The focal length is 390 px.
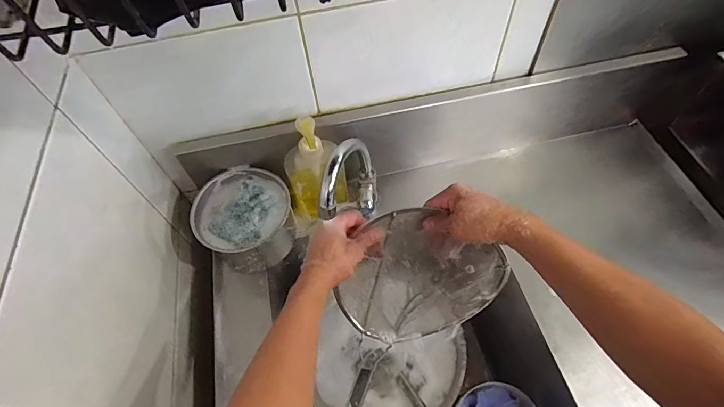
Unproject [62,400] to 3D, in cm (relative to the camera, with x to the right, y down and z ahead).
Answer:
(-27.3, 17.9, 35.2)

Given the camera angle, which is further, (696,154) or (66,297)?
(696,154)

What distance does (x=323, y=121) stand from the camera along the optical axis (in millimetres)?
654

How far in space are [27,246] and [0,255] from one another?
28 millimetres

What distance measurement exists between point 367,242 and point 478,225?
0.503 ft

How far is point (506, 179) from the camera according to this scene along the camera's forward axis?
74.0 cm

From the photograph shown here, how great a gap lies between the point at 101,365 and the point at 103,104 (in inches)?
12.93

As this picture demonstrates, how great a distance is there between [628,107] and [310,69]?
683 millimetres

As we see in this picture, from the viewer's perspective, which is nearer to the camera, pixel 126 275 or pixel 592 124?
pixel 126 275

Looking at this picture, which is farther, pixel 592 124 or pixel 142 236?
pixel 592 124

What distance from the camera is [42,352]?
34.2 cm

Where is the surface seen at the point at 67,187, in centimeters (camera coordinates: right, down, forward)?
(-31.9, -1.8, 41.8)

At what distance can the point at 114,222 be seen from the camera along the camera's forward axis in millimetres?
493

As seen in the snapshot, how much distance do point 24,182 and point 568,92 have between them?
870 millimetres

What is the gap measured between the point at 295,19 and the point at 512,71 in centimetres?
37.5

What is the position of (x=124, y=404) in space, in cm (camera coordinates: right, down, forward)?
(-26.8, 22.7, 43.7)

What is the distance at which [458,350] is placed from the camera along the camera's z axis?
0.772 meters

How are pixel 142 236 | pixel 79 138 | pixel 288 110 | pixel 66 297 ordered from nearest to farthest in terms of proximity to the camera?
pixel 66 297 < pixel 79 138 < pixel 142 236 < pixel 288 110

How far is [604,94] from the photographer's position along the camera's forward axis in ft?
2.616

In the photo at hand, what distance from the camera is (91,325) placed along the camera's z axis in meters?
0.411

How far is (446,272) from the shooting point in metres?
0.559

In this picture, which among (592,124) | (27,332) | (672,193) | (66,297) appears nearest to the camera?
(27,332)

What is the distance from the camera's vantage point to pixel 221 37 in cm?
52.3
